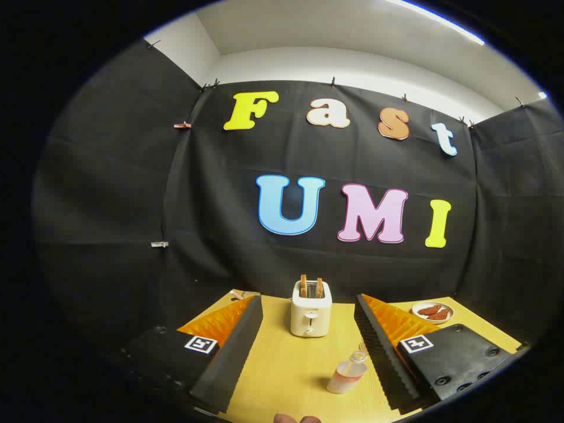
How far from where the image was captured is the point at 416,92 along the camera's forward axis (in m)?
0.943

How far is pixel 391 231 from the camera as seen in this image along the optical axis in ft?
2.745

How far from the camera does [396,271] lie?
32.14 inches

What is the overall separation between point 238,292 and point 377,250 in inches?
28.22

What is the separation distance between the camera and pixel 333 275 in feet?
2.744

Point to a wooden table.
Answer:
(291, 375)

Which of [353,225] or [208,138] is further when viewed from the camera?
[208,138]

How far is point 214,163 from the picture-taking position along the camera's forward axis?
3.016 feet

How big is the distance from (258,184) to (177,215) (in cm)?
46.2

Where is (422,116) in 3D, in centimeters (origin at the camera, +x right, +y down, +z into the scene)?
(91.7, -78.4, 89.9)

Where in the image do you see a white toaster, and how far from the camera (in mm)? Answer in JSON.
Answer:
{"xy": [311, 308], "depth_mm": 478}

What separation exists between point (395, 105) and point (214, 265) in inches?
60.44

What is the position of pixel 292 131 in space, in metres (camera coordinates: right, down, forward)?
(0.042, -0.480, 0.927)

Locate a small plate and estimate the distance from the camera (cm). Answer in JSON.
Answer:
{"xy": [433, 312], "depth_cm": 51.8}

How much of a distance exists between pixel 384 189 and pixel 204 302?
115.6 centimetres

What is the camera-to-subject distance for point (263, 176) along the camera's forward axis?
2.973 feet

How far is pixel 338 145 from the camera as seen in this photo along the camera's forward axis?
0.901 metres

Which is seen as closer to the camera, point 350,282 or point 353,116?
point 350,282

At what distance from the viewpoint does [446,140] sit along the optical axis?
2.848ft

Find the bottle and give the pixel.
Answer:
(348, 372)
